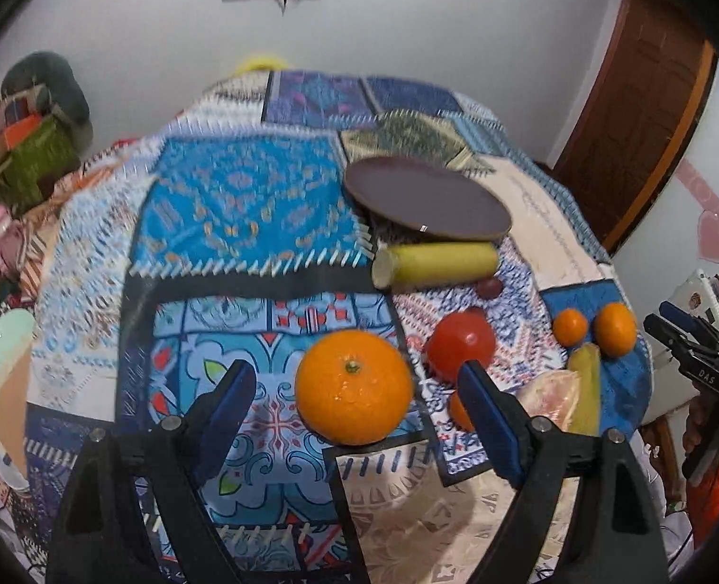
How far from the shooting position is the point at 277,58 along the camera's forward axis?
91.6cm

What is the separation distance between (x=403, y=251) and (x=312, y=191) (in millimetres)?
126

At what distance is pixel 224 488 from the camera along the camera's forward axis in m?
0.129

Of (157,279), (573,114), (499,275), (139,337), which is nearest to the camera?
(139,337)

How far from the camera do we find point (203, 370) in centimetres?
16.6

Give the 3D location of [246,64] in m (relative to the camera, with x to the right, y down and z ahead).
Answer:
(-0.485, -0.972, 0.896)

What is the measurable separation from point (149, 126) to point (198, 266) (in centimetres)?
133.9

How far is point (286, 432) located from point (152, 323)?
0.134m

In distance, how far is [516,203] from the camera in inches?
14.07

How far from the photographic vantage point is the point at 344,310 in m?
0.215

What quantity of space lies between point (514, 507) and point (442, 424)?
0.138 meters

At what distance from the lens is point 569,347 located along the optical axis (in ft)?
0.750

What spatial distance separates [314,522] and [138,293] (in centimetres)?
21.2

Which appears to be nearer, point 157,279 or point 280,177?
point 157,279

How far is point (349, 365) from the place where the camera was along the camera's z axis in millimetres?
146

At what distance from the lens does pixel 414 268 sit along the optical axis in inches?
8.67

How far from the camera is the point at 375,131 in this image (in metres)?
0.437

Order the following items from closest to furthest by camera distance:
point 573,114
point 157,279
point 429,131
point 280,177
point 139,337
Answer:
point 139,337 → point 157,279 → point 280,177 → point 429,131 → point 573,114

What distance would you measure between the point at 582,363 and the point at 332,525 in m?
0.229

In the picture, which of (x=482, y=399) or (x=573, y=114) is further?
(x=573, y=114)

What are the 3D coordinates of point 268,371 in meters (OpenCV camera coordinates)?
(-0.058, 0.052, 0.177)

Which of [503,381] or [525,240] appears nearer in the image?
[503,381]

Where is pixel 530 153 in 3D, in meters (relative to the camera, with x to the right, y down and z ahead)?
(1.289, -1.035, 1.737)
